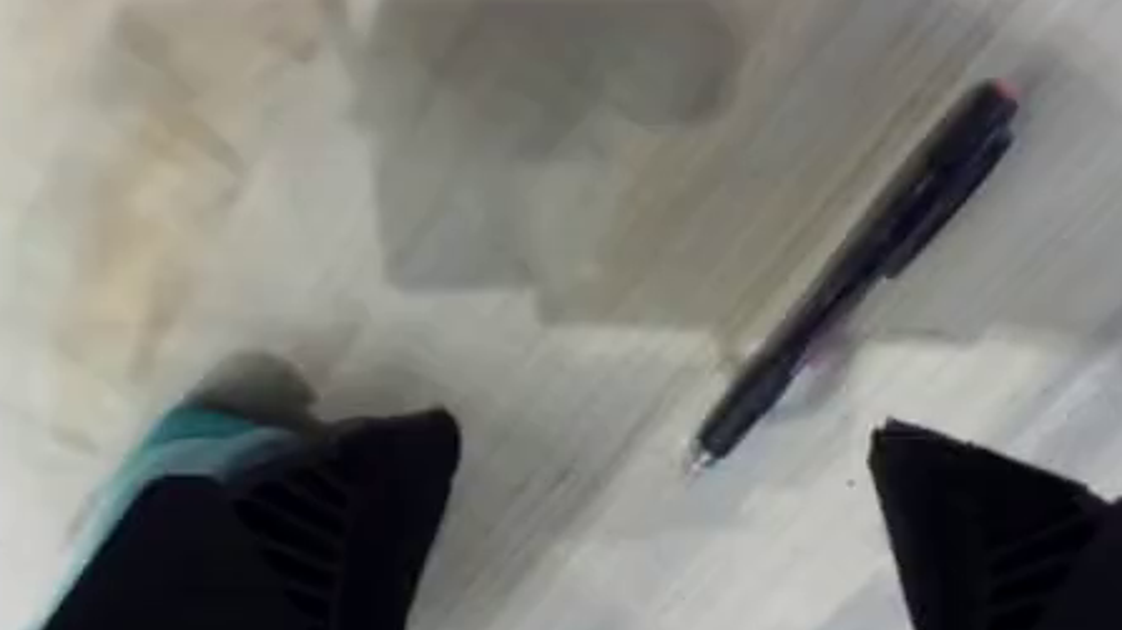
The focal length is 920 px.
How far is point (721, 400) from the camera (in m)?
0.28
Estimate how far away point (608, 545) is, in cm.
31.0
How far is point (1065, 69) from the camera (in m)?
0.23
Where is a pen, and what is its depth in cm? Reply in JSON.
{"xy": [960, 151], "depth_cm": 23.2}
